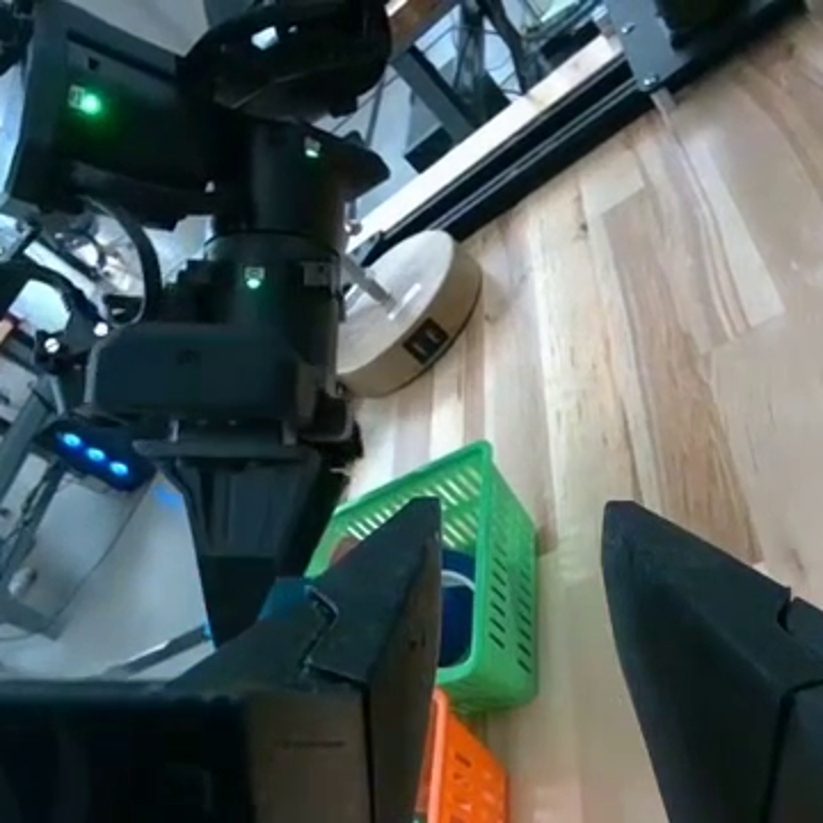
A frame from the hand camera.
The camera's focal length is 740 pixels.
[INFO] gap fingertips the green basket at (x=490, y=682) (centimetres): 20.0
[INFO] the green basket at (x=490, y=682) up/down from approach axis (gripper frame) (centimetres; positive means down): 14.1
